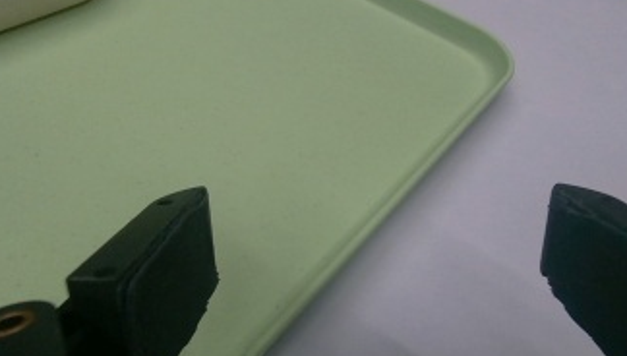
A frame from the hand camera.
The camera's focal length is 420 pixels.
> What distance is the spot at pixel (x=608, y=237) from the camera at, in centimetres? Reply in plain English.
The z-distance from the camera to the spot at pixel (x=608, y=237) is 7 cm.
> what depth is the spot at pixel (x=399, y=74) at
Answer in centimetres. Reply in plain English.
The spot at pixel (x=399, y=74) sits 21 cm from the camera.
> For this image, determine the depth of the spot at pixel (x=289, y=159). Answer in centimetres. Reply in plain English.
The camera is separated from the spot at pixel (x=289, y=159) by 17 cm.
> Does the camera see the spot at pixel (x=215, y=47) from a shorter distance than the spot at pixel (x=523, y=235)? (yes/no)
no
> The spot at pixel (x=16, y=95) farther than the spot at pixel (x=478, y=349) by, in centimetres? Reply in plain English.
From the viewpoint, the spot at pixel (x=16, y=95) is farther than the spot at pixel (x=478, y=349) by approximately 5 cm.
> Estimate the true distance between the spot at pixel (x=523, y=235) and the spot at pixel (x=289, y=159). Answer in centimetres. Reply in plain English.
A string stretched from the spot at pixel (x=523, y=235) to the spot at pixel (x=289, y=159) would measure 9 cm.
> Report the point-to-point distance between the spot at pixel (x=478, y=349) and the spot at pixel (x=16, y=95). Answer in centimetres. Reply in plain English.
The 3D distance between the spot at pixel (x=478, y=349) and the spot at pixel (x=16, y=95) comes to 19 cm.
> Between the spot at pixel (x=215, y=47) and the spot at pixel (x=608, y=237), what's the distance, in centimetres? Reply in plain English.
Going straight from the spot at pixel (x=215, y=47) to the spot at pixel (x=608, y=237) covers 18 cm.
